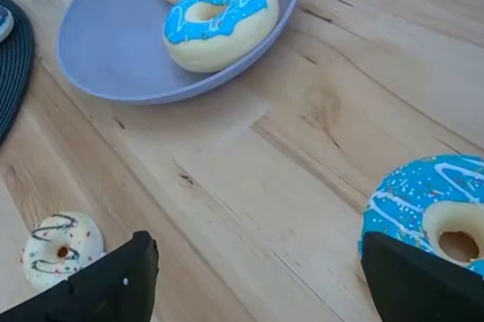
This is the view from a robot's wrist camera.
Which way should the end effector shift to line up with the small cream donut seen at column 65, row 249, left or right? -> To line up with the small cream donut seen at column 65, row 249, the gripper must shift left.
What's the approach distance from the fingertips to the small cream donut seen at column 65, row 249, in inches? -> In the gripper's forward direction, the gap from the tips to the small cream donut seen at column 65, row 249 measures 3.7 in.
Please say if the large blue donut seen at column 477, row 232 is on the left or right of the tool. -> With the gripper as reference, the large blue donut seen at column 477, row 232 sits to the right.
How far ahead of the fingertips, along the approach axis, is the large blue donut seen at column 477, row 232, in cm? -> Projected onto the approach axis, the distance from the fingertips to the large blue donut seen at column 477, row 232 comes to 4.6 cm.
